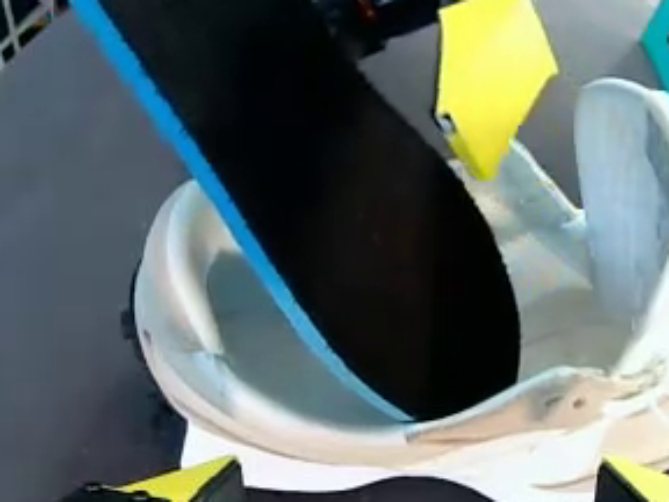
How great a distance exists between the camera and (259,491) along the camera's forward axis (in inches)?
7.44

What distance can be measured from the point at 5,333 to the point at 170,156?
0.482ft

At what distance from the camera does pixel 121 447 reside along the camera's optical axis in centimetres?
19.4

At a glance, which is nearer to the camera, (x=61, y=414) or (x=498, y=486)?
(x=498, y=486)

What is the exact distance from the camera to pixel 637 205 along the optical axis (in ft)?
0.434

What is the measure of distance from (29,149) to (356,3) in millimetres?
265

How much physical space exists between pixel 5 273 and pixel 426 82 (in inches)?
12.93

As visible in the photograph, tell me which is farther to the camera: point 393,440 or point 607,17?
point 607,17

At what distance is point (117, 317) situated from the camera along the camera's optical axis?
0.231 m

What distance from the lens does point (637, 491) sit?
2.93 inches

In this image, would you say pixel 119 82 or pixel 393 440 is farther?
pixel 119 82

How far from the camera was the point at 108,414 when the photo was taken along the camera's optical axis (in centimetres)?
20.1

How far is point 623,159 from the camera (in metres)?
0.133

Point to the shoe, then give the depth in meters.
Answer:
(623, 184), 0.137 meters

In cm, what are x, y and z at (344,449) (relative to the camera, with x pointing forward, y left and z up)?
(12.5, -0.2, -5.3)

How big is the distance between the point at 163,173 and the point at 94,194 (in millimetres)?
46

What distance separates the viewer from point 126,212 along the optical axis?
0.269 metres

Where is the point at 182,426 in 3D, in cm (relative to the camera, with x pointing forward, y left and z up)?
(20.2, 7.0, -7.6)
